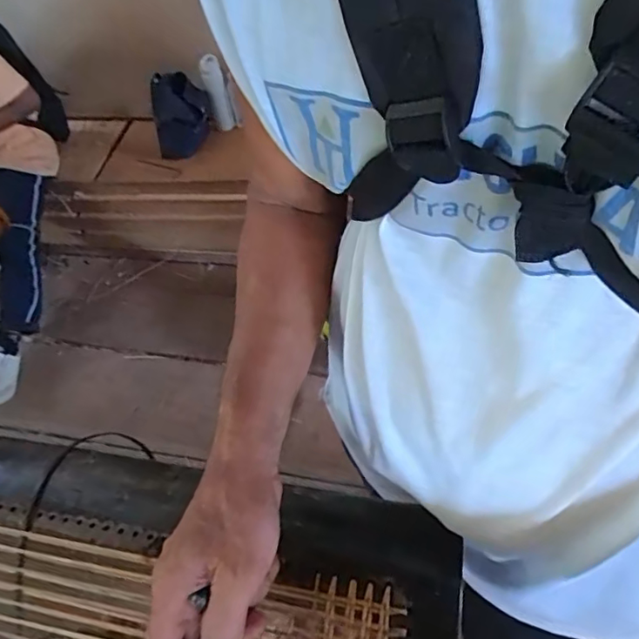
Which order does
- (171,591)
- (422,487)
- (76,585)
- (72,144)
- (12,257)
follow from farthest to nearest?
(72,144) > (12,257) > (76,585) > (422,487) > (171,591)

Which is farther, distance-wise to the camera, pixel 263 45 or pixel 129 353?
pixel 129 353

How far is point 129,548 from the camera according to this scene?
0.429m

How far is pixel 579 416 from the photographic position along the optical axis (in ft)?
0.898

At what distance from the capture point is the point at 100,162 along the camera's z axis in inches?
68.04

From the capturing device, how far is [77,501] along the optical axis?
17.95 inches

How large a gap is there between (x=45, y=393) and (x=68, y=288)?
0.367 metres

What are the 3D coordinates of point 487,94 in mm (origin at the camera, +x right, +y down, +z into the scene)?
(61, -81, 196)

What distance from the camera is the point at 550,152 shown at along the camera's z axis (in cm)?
19.8

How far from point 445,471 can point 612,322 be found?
0.141m

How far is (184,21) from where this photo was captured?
200.4 centimetres

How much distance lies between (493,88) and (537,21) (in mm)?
29

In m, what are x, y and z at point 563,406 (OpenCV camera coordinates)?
(0.123, 0.044, 0.273)

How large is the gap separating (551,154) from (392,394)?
18.5 cm

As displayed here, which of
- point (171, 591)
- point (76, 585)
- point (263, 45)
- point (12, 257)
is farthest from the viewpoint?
point (12, 257)

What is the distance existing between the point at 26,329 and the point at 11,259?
0.205 meters

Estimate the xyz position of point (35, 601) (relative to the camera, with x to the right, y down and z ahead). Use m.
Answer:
(-0.223, 0.221, 0.426)

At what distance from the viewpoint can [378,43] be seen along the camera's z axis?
0.671ft

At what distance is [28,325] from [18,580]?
1.333 m

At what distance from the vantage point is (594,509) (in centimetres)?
32.2

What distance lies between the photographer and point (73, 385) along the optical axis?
159.4 centimetres

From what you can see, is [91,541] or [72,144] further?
[72,144]

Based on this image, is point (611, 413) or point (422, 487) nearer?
point (611, 413)
